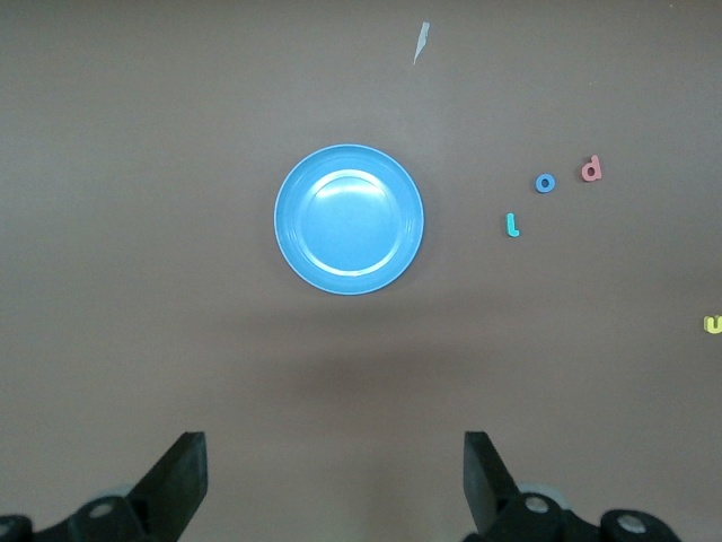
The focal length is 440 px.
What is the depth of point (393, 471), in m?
0.653
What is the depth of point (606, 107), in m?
0.575
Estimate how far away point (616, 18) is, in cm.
55.8
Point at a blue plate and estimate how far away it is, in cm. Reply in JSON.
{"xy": [350, 209], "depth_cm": 59.5}
